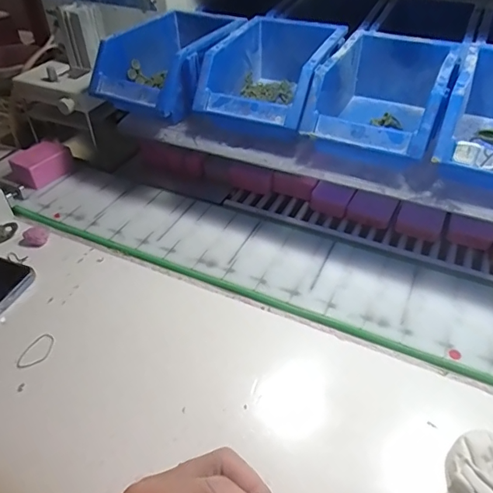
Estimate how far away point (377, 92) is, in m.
0.438
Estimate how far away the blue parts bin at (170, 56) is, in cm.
53.9
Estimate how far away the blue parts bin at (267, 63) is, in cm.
52.5
